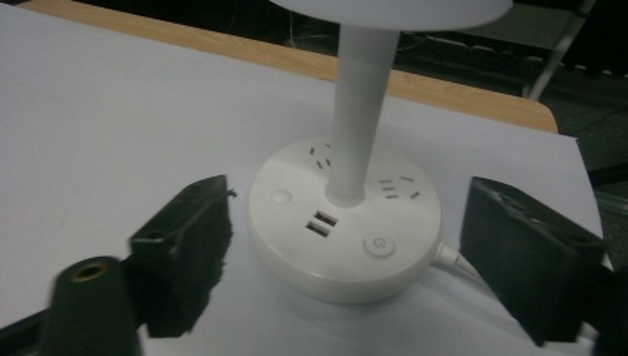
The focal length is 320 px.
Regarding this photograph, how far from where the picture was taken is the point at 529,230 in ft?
0.235

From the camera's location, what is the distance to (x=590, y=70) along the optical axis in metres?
1.906

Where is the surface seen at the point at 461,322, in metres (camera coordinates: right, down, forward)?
(0.081, 0.079, 0.174)

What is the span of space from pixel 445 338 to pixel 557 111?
1.902 metres

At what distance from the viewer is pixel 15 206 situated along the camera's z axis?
0.712 feet

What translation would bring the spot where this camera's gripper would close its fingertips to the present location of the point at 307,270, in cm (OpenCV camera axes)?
(-1.2, 4.0, 4.9)

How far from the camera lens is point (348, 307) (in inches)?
7.00

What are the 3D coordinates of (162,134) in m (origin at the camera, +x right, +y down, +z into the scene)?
(-0.130, -0.037, 0.276)

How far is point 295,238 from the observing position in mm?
174

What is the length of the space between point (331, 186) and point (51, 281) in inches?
6.64

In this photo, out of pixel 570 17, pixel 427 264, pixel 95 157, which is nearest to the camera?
pixel 427 264

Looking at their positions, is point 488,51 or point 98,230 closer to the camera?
point 98,230

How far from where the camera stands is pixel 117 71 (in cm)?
34.7

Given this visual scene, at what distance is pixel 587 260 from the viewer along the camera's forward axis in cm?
6.3

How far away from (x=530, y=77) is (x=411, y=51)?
67.4 centimetres

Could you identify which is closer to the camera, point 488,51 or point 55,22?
point 55,22

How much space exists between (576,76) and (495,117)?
2.124 metres

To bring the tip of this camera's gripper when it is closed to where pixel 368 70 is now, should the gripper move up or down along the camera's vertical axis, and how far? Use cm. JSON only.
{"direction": "up", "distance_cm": 5.0}

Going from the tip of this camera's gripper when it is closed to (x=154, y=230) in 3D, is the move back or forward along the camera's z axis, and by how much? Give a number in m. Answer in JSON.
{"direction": "back", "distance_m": 0.045}

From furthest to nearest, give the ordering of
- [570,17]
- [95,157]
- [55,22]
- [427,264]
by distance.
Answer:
[570,17] > [55,22] > [95,157] > [427,264]

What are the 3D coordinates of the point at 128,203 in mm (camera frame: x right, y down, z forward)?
(-129, 18, 222)

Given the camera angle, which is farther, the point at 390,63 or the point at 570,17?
the point at 570,17

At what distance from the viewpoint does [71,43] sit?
389mm

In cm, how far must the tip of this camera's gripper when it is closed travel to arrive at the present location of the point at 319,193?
8.3

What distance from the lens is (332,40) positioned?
184.1 cm

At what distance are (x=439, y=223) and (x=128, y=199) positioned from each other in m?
0.207

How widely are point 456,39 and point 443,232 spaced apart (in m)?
2.041
